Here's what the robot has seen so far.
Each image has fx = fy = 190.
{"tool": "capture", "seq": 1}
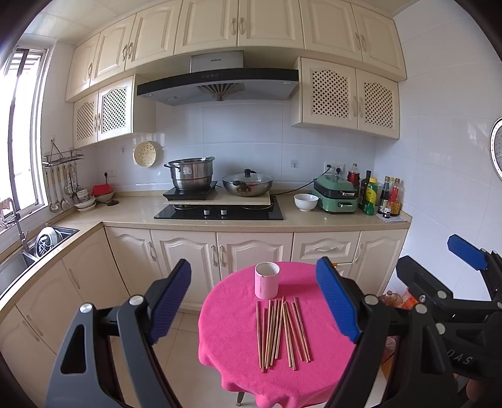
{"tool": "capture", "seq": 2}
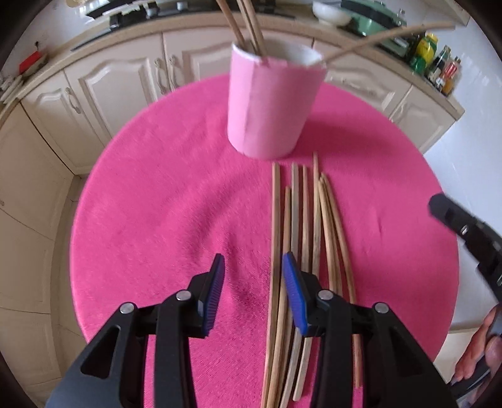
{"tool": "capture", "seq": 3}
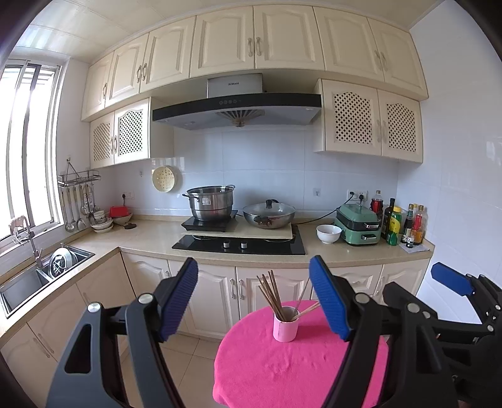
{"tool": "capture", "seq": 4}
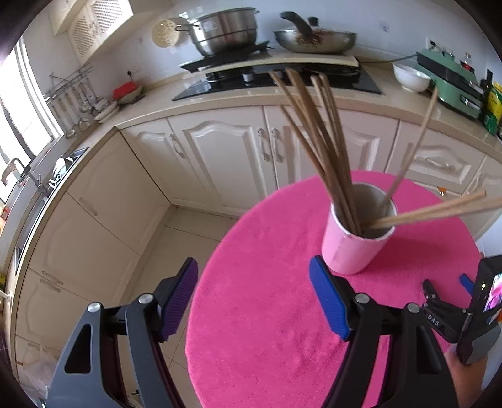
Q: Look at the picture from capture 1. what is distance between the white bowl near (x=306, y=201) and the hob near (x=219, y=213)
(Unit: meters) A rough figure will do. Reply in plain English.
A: About 0.52 metres apart.
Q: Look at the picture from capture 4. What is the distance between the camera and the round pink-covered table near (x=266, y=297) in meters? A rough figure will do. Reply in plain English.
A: The depth is 0.25 metres.
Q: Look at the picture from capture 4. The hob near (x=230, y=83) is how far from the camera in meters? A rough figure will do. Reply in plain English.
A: It's 0.61 metres away.
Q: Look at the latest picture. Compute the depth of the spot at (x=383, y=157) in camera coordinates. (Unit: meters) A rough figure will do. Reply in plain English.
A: It's roughly 0.49 metres from the lens.
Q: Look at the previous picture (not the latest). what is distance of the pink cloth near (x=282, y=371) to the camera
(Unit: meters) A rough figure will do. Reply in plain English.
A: About 0.42 metres.
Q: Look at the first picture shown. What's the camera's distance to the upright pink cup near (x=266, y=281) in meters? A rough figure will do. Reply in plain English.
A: Somewhere near 0.59 metres.
